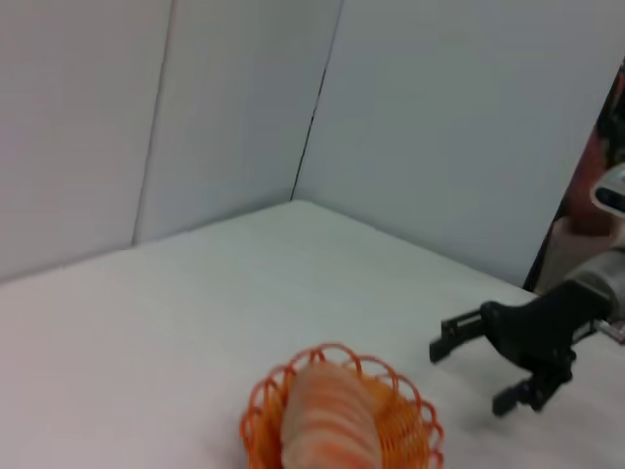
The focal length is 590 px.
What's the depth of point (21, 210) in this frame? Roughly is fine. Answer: 48 cm.
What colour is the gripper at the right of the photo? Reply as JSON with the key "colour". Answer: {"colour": "black"}
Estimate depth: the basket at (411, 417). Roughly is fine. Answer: 43 cm.
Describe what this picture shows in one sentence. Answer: A blurry view of a white table with pale panels behind it, an orange basket holding a pinkish-orange item with pale stripes, and a black robot gripper at the right.
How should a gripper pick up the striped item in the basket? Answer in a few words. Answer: Grip its sides gently from above.
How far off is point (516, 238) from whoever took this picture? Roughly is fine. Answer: 84 cm.
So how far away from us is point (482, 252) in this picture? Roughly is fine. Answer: 87 cm.
